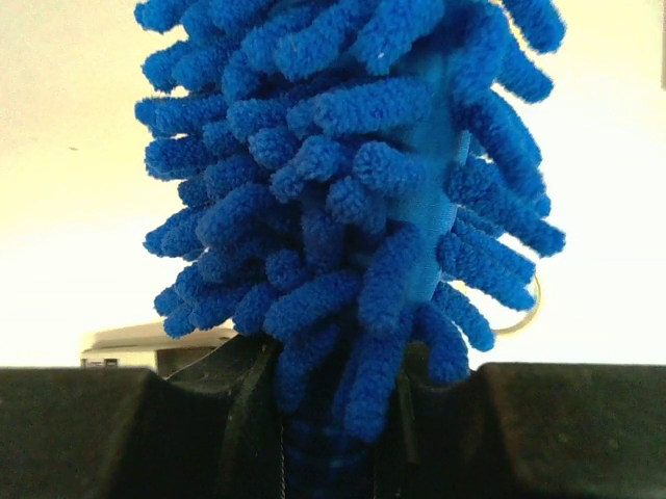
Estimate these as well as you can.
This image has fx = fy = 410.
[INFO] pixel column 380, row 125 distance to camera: 7.3cm.
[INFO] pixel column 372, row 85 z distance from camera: 7.1cm.
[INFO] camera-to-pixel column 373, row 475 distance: 9.7cm.
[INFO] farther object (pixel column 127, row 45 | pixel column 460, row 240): Pixel column 127, row 45.
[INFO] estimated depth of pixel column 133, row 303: 41.1cm.
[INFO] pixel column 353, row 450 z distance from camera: 8.9cm.
